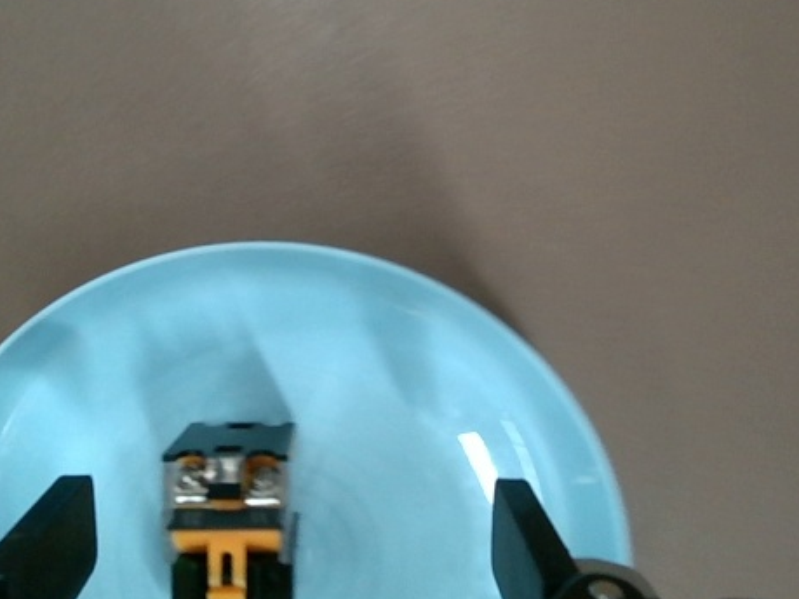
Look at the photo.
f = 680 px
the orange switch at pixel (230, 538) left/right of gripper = Left.
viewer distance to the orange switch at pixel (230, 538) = 152 millimeters.
